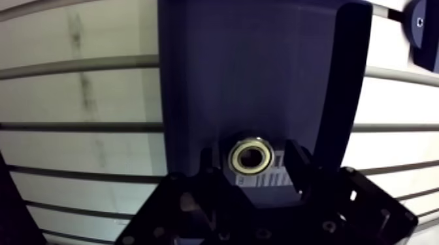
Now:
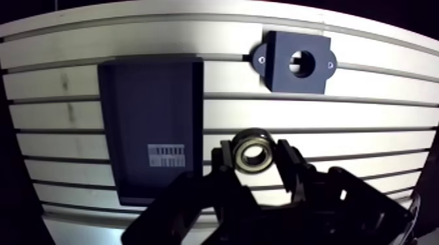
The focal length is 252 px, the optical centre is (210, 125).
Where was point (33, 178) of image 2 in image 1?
[26, 199]
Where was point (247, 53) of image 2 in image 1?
[400, 8]
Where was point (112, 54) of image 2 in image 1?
out of view
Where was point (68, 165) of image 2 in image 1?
[83, 184]
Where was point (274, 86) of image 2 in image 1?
[435, 65]
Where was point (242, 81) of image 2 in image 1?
[389, 50]
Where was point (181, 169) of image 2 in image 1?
[287, 189]
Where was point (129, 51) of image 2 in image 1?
out of view
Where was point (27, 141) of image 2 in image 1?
[12, 143]
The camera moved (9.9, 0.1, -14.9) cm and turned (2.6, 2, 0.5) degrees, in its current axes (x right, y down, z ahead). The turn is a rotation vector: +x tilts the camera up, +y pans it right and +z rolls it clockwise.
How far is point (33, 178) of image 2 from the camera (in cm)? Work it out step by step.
Match in image 1: (26, 199)
Lens distortion: too large to triangulate
Estimated depth ≈ 36.3 cm
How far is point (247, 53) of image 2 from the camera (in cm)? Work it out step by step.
Match in image 1: (400, 8)
Lens distortion: too large to triangulate
Estimated depth ≈ 29.8 cm
